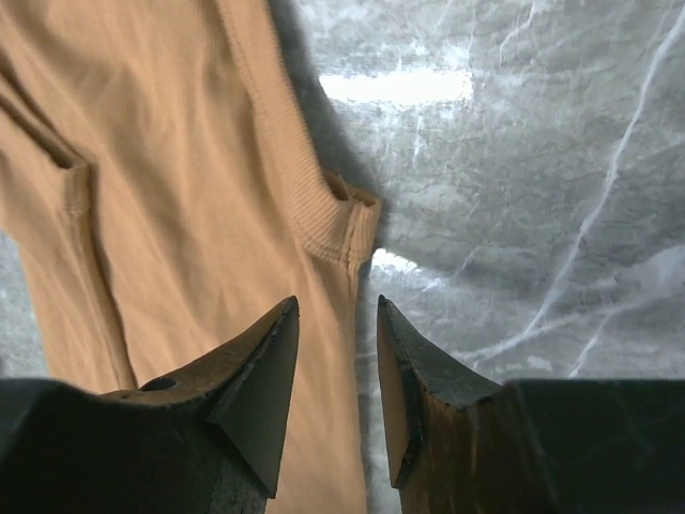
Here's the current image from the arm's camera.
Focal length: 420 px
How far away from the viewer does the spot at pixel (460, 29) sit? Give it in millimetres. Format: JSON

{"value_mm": 135}

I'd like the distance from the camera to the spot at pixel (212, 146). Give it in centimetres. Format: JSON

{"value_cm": 18.6}

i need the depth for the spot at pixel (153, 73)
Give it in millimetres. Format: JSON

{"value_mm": 185}

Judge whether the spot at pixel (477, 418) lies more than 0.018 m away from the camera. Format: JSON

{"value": true}

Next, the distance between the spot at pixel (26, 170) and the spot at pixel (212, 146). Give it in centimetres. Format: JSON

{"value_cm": 13.5}

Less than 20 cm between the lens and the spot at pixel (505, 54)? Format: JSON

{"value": true}

